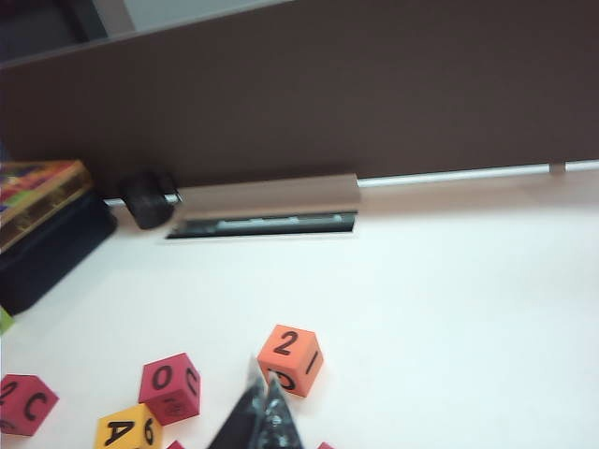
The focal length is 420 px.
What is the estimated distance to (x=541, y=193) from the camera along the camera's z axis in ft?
2.187

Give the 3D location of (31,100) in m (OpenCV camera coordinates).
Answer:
(-0.540, -0.242, 0.843)

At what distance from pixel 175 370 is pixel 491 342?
35.3 centimetres

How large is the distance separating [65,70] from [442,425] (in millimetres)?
827

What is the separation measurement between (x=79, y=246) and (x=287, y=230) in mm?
407

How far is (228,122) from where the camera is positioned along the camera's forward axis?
772 mm

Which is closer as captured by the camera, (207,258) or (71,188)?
(207,258)

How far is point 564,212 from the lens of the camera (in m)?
0.616

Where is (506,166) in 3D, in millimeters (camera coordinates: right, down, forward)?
(334, -94, 707)

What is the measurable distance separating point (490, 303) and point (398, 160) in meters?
0.314

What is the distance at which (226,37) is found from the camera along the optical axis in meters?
0.677

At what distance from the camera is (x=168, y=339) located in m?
0.597

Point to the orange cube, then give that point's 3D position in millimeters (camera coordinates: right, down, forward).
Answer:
(291, 358), at (-14, 145, 454)

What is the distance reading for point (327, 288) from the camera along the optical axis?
0.604m

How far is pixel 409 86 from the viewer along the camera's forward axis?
66.0 cm

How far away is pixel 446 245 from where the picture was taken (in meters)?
0.619

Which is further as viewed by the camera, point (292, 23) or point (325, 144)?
point (325, 144)

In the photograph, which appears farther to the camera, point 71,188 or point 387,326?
point 71,188
